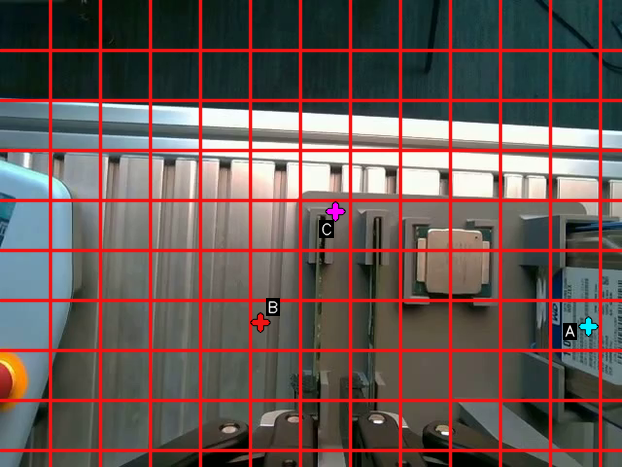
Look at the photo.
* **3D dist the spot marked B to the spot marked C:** 94 mm.
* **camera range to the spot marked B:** 270 mm.
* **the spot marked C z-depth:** 268 mm.
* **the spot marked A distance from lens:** 214 mm.
